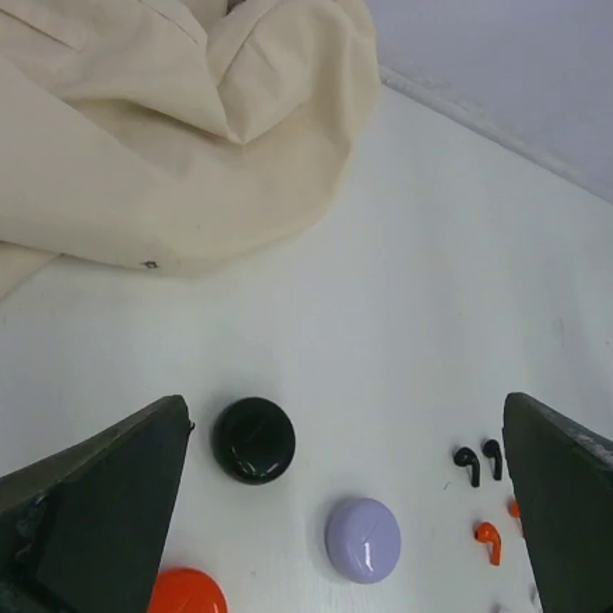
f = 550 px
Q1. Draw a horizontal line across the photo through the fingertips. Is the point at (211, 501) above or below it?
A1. below

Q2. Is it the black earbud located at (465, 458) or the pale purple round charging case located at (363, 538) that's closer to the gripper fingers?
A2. the pale purple round charging case

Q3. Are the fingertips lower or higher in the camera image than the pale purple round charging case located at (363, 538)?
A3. higher

